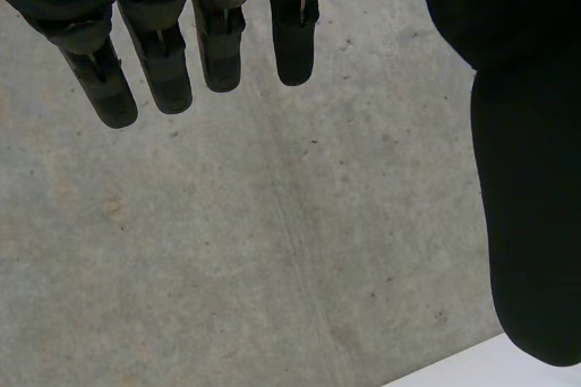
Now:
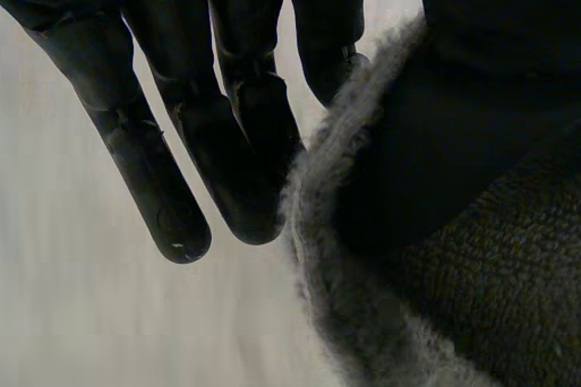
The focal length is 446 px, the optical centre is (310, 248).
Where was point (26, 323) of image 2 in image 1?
[187, 383]
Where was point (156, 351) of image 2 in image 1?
[283, 368]
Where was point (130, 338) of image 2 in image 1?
[261, 367]
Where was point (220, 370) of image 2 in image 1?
[334, 365]
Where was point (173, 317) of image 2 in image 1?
[285, 339]
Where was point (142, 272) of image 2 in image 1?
[250, 315]
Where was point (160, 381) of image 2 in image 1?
out of view
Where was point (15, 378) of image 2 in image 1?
out of view
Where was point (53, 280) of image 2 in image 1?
[192, 346]
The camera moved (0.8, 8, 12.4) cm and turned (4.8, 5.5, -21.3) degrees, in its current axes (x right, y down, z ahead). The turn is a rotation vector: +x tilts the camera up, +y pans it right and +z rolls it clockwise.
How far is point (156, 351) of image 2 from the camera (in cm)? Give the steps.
Same point in image 1: (283, 368)
Lens distortion: small
With the camera's turn undone = (283, 368) rotated by (-4.8, -5.5, 21.3) degrees = (189, 383)
Shift in x = 189 - 156 = 33 px
Pixels from centre = 189 - 310 = -121 px
Depth = (focal length · move right - pixels from centre · move ahead) / shift = (446 · 0.8 - (-121) · 12.4) / 33 = (356.8 - (-1500.4)) / 33 = 1857.2 / 33 = 56.3 cm
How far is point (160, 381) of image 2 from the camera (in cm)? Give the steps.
Same point in image 1: out of view, so can't triangulate
Estimated depth ≈ 56.2 cm
